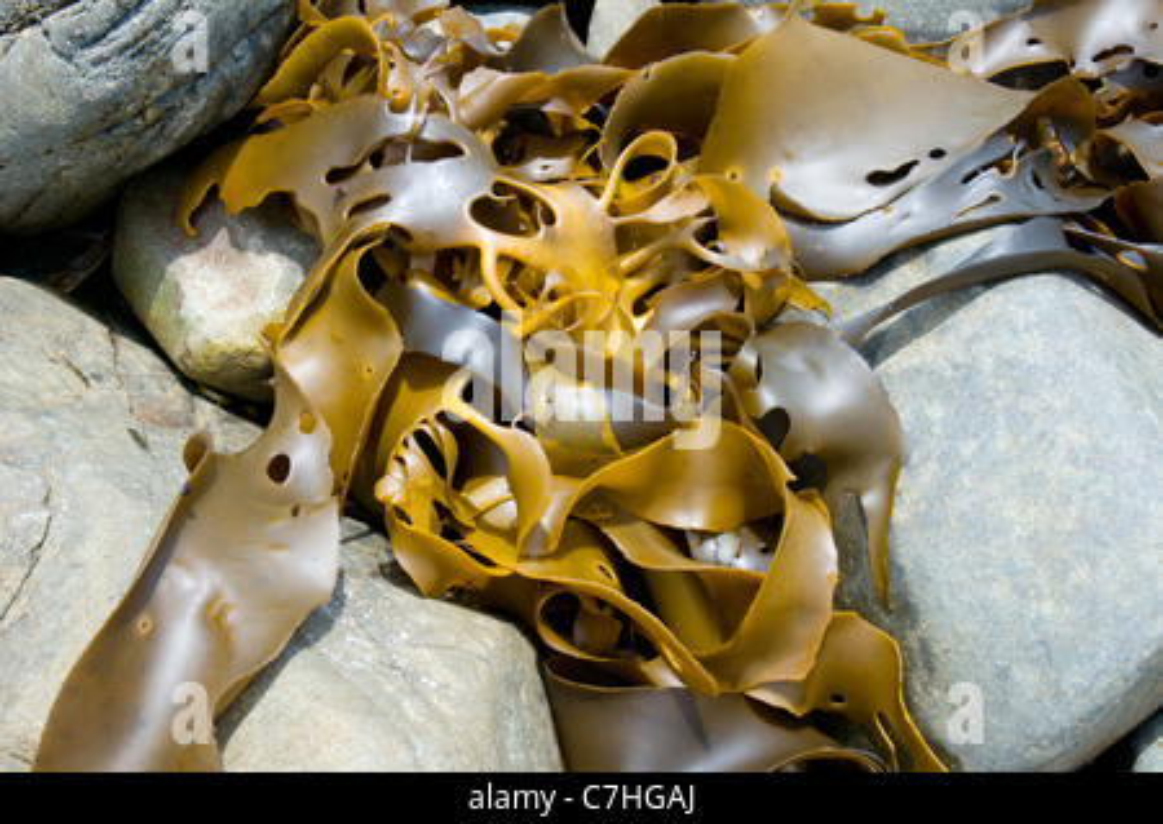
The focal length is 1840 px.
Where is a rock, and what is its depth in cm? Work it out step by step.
Location: (394, 685)
Edges: (251, 685), (541, 688)
Span in pixels = √((541 − 251)² + (688 − 685)²) = 290 px
Actual span ≈ 20.5 cm
Depth = focal length × actual span / span in pixels = 1840 × 20.5 / 290 = 130.1 cm
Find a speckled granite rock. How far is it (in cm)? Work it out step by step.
Location: (208, 280)
Edges: (143, 176), (270, 396)
Span in pixels = √((270 − 143)² + (396 − 176)²) = 254 px
Actual span ≈ 22.0 cm
Depth = focal length × actual span / span in pixels = 1840 × 22.0 / 254 = 159.4 cm
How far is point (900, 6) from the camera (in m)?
1.844
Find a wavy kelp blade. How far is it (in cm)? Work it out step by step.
Location: (205, 603)
Edges: (96, 768), (324, 427)
Span in pixels = √((324 − 96)² + (768 − 427)²) = 410 px
Actual span ≈ 28.7 cm
Depth = focal length × actual span / span in pixels = 1840 × 28.7 / 410 = 128.8 cm
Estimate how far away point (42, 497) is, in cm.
135.1
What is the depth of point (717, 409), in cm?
142.0
